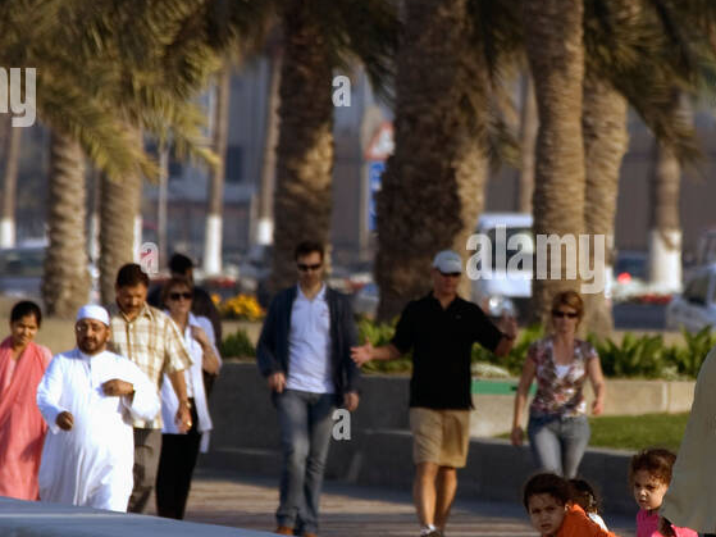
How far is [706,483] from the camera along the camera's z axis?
809cm

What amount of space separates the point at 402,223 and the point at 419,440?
34.8ft

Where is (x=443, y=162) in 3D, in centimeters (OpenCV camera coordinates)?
(82, -102, 2590)

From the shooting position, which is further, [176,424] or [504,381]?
[504,381]

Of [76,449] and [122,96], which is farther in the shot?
[122,96]

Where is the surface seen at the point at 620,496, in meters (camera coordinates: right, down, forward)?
(1.86, 1.61, 18.95)

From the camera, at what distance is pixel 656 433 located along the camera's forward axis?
21012 mm

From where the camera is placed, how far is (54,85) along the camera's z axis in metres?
32.0

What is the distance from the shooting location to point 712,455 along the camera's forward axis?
8.08 m

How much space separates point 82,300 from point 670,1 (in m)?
11.7

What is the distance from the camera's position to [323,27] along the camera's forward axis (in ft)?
97.4

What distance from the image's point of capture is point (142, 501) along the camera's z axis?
47.1ft

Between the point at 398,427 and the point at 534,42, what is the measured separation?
401 centimetres

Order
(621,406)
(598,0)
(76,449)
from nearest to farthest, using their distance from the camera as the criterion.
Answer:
(76,449) → (621,406) → (598,0)

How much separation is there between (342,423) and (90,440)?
21.9 ft

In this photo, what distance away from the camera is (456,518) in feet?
60.3

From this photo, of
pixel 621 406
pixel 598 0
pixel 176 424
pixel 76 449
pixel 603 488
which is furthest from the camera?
pixel 598 0

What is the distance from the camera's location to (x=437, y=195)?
25977mm

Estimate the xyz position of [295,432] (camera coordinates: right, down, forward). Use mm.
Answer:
(-364, 952, 15668)

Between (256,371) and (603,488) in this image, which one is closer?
(603,488)

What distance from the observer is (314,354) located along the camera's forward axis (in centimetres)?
1567

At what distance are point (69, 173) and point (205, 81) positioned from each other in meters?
4.13

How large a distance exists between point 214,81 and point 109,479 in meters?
52.3
